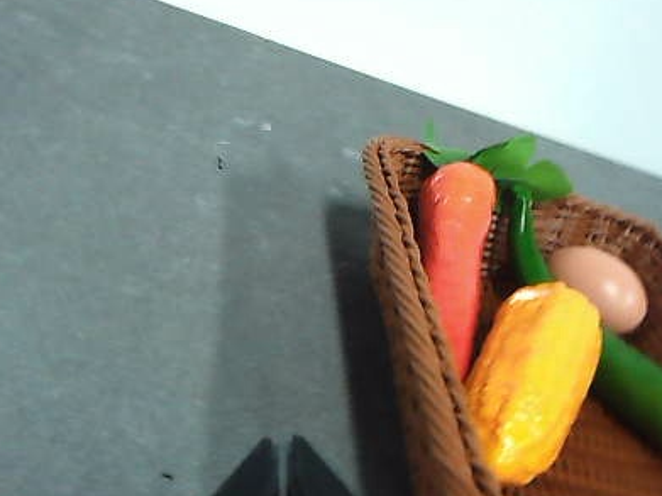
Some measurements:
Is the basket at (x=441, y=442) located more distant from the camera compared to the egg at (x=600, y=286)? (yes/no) No.
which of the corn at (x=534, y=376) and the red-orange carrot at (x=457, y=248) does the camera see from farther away The red-orange carrot.
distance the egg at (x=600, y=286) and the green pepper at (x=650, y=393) About 7.7 centimeters.
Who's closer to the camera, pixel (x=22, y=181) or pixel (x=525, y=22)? Pixel (x=22, y=181).
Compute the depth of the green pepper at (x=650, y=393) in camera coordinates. About 36.2 centimeters.
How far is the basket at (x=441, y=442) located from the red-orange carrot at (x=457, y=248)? About 15.4 centimeters.
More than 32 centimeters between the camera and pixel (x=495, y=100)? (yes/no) Yes.
